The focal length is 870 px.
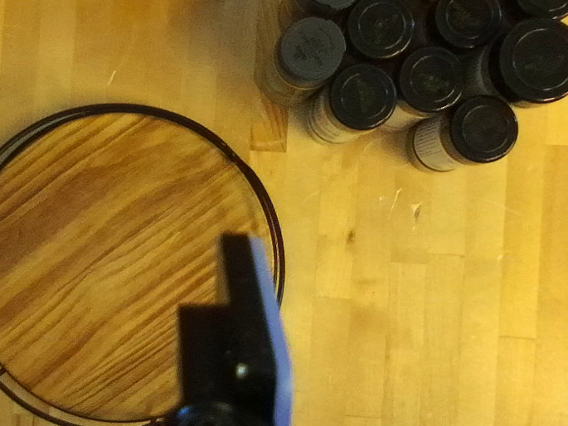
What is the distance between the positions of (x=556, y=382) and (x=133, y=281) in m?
0.33

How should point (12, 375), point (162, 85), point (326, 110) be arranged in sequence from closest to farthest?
point (326, 110) → point (12, 375) → point (162, 85)

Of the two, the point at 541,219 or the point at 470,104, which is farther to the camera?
the point at 541,219

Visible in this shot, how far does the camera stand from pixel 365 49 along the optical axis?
57.6cm

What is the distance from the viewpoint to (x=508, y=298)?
702mm

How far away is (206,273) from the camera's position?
644 mm

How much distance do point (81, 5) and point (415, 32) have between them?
254 millimetres

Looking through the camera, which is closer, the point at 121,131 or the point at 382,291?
the point at 121,131

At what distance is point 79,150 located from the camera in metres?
0.63

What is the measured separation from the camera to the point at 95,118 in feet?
2.09

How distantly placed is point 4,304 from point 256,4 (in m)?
0.30

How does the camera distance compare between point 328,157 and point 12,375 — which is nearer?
point 12,375

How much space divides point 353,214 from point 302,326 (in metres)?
0.10

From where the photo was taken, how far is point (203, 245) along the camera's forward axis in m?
0.65

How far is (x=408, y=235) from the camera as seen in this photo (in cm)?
69.1

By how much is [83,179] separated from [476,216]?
30.2 centimetres

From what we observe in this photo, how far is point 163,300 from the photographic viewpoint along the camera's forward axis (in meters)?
0.64

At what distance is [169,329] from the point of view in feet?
2.10

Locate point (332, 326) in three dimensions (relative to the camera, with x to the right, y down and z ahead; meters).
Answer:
(0.036, 0.087, 0.682)

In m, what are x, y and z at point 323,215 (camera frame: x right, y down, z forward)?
(0.029, 0.002, 0.682)

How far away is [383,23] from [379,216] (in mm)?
166

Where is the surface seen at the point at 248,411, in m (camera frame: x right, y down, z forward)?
(-0.005, 0.025, 0.111)

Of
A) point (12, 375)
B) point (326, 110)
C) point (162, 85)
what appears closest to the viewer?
point (326, 110)
